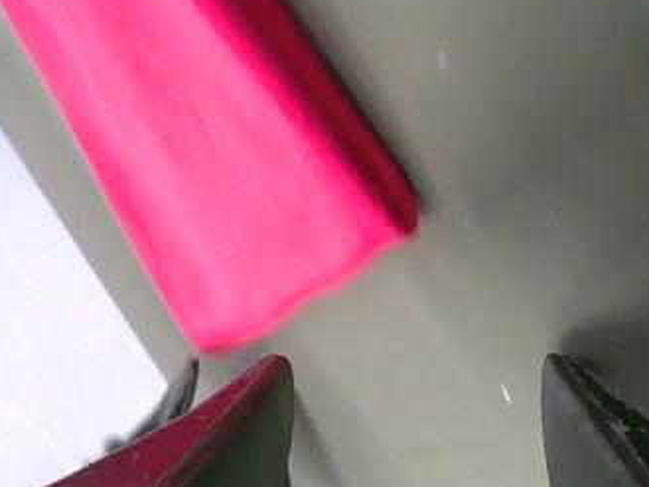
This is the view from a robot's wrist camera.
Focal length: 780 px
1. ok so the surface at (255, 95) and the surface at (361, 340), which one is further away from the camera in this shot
The surface at (361, 340).
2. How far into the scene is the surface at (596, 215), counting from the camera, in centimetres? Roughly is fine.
12 cm.
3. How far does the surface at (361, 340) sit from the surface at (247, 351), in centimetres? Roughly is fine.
16 cm.
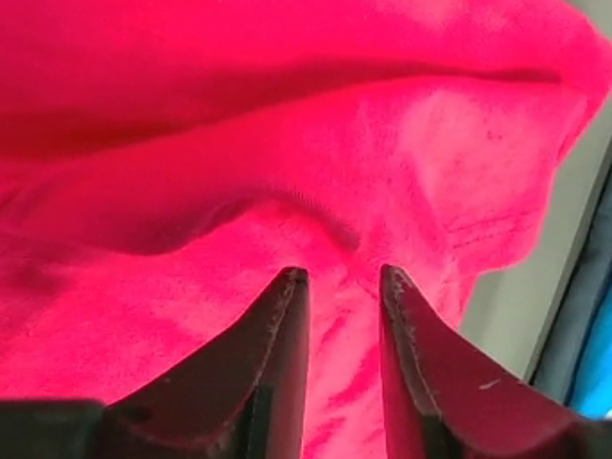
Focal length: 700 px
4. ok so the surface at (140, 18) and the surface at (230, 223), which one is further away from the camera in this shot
The surface at (230, 223).
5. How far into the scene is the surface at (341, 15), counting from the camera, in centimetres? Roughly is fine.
16 cm.
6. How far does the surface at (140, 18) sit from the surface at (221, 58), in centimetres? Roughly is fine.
2 cm.
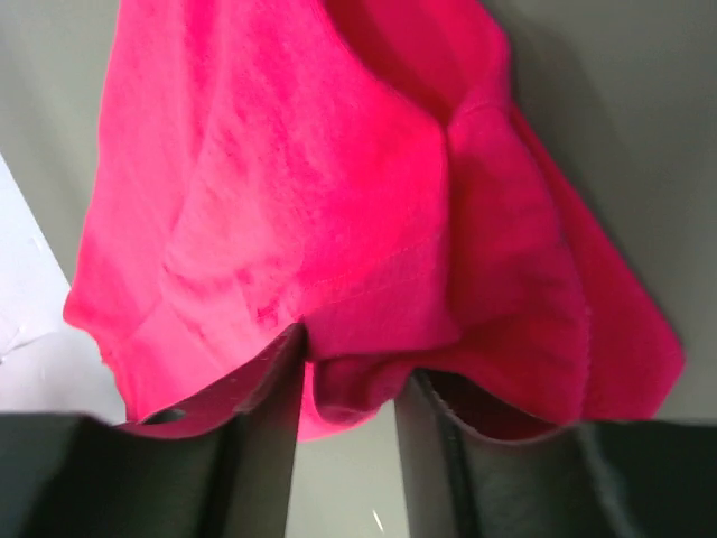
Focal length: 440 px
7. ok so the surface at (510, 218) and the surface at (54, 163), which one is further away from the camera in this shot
The surface at (54, 163).
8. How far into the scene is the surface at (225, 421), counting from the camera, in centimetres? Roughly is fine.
7 cm.
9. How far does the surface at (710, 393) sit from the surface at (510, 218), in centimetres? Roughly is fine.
6 cm.
